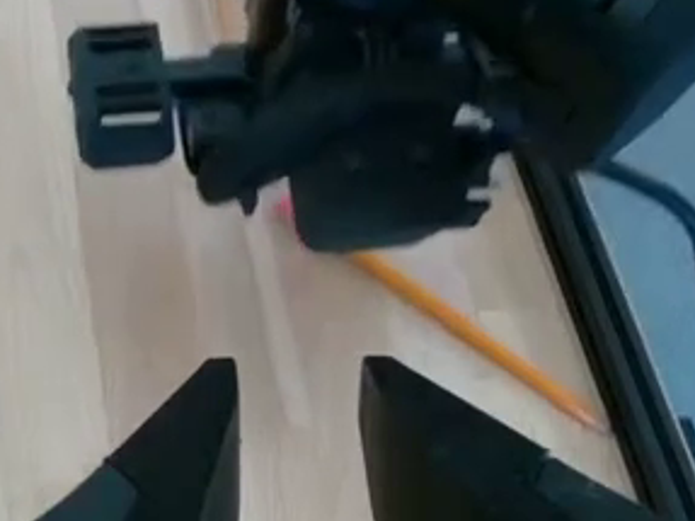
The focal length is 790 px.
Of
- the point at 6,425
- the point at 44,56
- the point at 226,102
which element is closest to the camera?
the point at 226,102

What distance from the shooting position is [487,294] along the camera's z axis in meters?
0.42

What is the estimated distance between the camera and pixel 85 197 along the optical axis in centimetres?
38.5

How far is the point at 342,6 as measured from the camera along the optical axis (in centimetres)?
23.6

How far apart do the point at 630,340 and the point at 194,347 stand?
0.714 feet

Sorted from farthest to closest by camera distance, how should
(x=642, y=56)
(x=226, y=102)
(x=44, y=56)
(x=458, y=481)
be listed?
1. (x=44, y=56)
2. (x=226, y=102)
3. (x=642, y=56)
4. (x=458, y=481)

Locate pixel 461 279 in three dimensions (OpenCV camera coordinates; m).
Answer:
(0.057, 0.010, 0.421)

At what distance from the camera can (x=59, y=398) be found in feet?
1.12

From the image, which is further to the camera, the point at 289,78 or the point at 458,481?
the point at 289,78

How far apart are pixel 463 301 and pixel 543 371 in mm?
52

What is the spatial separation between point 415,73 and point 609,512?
185mm

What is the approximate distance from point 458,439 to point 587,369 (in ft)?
1.17

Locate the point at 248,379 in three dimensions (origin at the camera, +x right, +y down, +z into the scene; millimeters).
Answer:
(-48, 56, 370)

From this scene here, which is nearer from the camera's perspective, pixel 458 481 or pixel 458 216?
pixel 458 481

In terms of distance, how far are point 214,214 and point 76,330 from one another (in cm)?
9.2

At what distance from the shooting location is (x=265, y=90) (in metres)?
0.27

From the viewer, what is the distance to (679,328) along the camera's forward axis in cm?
146.1

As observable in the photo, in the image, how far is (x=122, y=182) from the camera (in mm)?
393

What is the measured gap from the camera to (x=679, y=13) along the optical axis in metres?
0.17

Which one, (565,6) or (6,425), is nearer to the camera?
(565,6)

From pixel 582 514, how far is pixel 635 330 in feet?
1.22

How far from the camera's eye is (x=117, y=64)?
0.880 ft

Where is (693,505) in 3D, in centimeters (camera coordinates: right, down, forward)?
(15.9, 11.4, 39.2)
